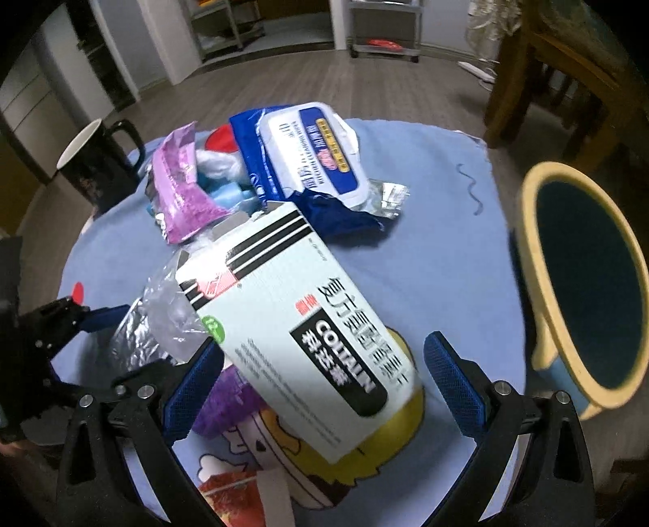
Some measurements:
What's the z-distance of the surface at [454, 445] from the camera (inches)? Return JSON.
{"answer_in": 4.4}
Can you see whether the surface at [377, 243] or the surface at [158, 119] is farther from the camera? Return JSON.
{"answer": "surface at [158, 119]"}
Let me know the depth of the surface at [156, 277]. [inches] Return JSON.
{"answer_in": 4.8}
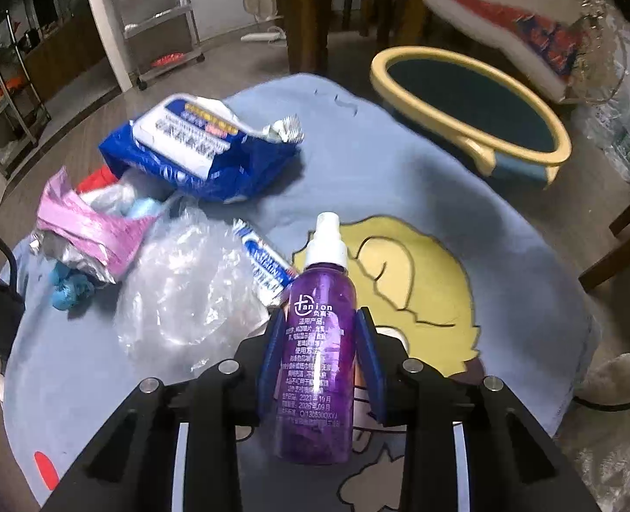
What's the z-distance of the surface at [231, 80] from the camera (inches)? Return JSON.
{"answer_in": 30.4}
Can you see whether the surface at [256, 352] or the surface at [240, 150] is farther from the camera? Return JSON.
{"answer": "surface at [240, 150]"}
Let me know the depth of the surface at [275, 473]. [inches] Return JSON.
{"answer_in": 4.0}
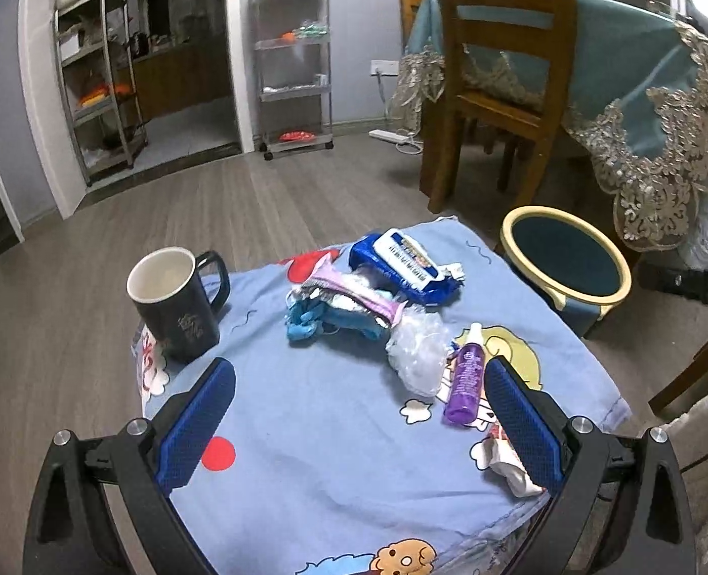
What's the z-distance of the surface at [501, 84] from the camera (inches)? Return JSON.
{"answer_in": 23.5}
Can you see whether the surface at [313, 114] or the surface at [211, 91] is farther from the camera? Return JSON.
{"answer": "surface at [211, 91]"}
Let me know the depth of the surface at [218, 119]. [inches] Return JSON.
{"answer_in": 82.2}
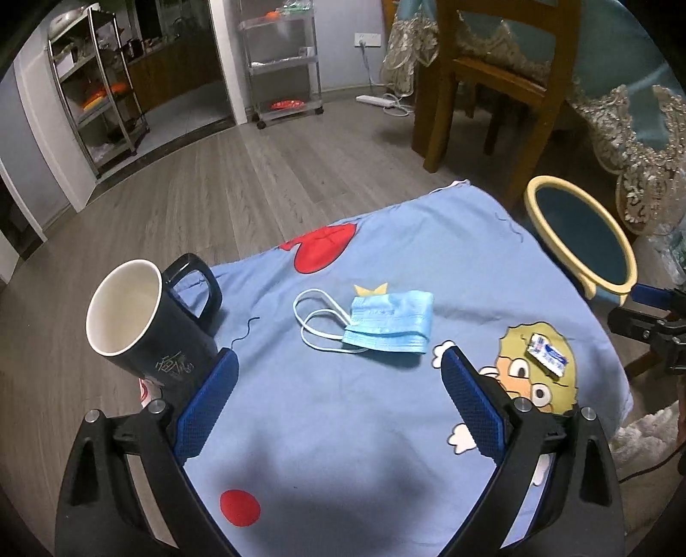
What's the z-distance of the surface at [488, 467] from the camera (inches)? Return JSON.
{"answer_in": 6.3}
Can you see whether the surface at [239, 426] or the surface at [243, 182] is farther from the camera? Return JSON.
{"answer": "surface at [243, 182]"}
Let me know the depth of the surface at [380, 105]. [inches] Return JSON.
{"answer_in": 46.9}
